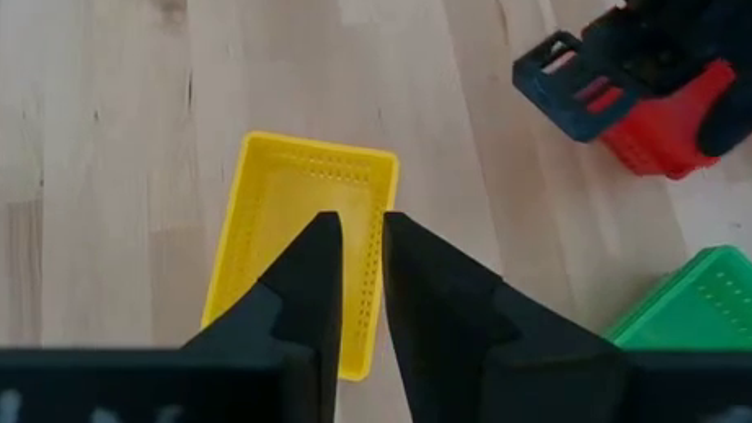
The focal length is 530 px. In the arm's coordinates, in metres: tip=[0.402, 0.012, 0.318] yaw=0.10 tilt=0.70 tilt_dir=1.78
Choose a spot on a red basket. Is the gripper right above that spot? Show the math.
Red basket: pixel (650, 139)
Where the gripper would land: (354, 309)
Offset right in the image ≈ 0.220 m
Offset up in the image ≈ 0.117 m
Image right, in the arm's axes = (cos(yaw), sin(yaw)) = (cos(0.10), sin(0.10)) = (0.995, 0.100)
Image up, in the arm's axes = (-sin(yaw), cos(yaw)) = (-0.100, 0.995)
Move = offset right × image right + offset up × image up = 0.220 × (0.995, 0.100) + 0.117 × (-0.100, 0.995) = (0.207, 0.138) m
Target = tip + move = (0.402, 0.012) + (0.207, 0.138) = (0.609, 0.150) m
Length of the move = √(0.207² + 0.138²) = 0.249 m
Lined up (within 0.02 m)? 0.249 ≥ 0.02, so no
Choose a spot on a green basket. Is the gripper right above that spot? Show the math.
Green basket: pixel (718, 307)
Where the gripper would land: (354, 309)
Offset right in the image ≈ 0.264 m
Offset up in the image ≈ 0.000 m
Image right, in the arm's axes = (cos(yaw), sin(yaw)) = (cos(0.10), sin(0.10)) = (0.995, 0.100)
Image up, in the arm's axes = (-sin(yaw), cos(yaw)) = (-0.100, 0.995)
Move = offset right × image right + offset up × image up = 0.264 × (0.995, 0.100) + 0.000 × (-0.100, 0.995) = (0.263, 0.026) m
Target = tip + move = (0.402, 0.012) + (0.263, 0.026) = (0.665, 0.038) m
Length of the move = √(0.263² + 0.026²) = 0.264 m
Lined up (within 0.02 m)? 0.264 ≥ 0.02, so no
